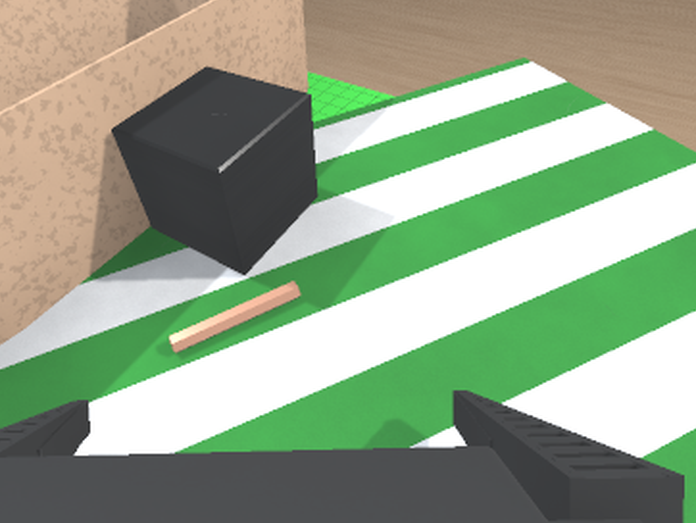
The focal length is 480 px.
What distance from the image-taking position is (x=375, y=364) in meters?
0.177

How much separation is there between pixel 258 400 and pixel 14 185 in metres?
0.115

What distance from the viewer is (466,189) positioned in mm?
239

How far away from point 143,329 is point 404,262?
4.37 inches

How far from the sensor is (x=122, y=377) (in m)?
0.172

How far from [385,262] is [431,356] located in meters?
0.046

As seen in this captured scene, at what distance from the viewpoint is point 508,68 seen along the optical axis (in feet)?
1.034

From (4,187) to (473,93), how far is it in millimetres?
254

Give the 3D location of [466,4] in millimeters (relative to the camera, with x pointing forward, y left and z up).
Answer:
(2065, -499, 1107)

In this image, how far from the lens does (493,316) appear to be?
19.1 cm

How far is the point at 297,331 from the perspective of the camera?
0.186 meters

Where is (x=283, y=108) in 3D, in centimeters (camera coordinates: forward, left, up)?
(18.4, 2.6, 6.1)

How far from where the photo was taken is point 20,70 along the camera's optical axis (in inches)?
11.05

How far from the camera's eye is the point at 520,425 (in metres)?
0.121
